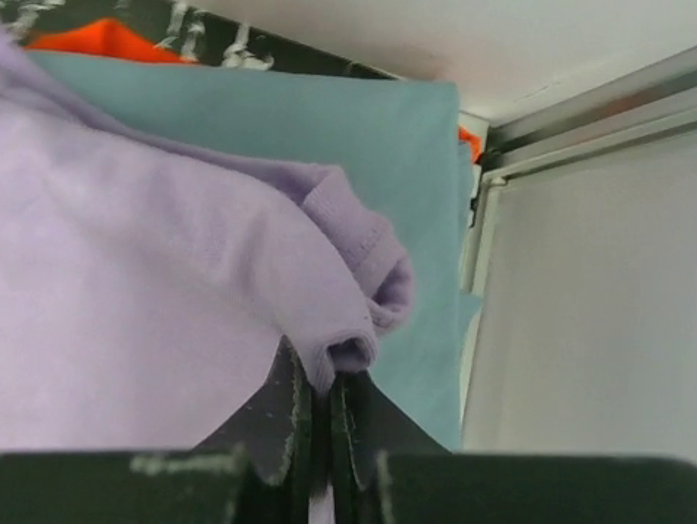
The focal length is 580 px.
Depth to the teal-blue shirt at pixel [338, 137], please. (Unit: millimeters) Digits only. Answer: 266
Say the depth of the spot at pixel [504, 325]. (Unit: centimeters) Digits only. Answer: 36.6
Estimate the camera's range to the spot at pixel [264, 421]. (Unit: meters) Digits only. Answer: 0.089
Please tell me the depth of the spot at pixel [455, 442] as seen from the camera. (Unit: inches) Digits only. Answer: 11.2
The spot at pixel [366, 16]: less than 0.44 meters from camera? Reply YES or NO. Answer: YES
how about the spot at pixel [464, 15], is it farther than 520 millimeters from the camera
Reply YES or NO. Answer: NO
